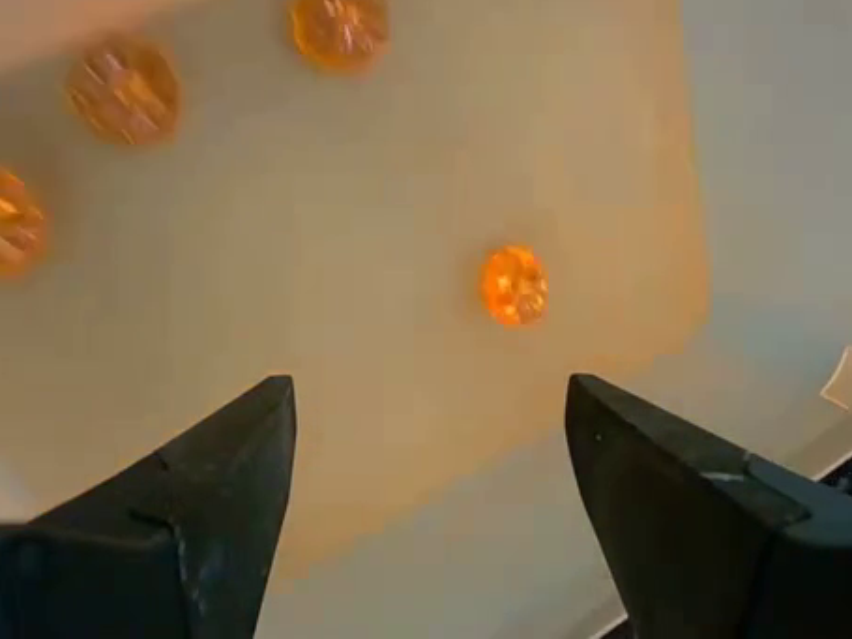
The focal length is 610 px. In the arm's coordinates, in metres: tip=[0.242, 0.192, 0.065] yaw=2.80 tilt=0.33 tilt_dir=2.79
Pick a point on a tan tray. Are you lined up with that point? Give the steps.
Tan tray: at (345, 396)
Spot straight below the gripper: (335, 279)
Error right in the image ≈ 0.002 m
Error up in the image ≈ -0.039 m
Image right, in the arm's axes = (cos(yaw), sin(yaw)) = (cos(2.80), sin(2.80)) = (-0.942, 0.335)
Image up, in the arm's axes = (-sin(yaw), cos(yaw)) = (-0.335, -0.942)
Move = error right × image right + error up × image up = 0.002 × (-0.942, 0.335) + (-0.039) × (-0.335, -0.942) = (0.011, 0.037) m
Target = tip + move = (0.242, 0.192) + (0.011, 0.037) = (0.253, 0.229) m
Length of the move = √(0.011² + 0.037²) = 0.039 m
Lined up (within 0.02 m)? 0.039 ≥ 0.02, so no
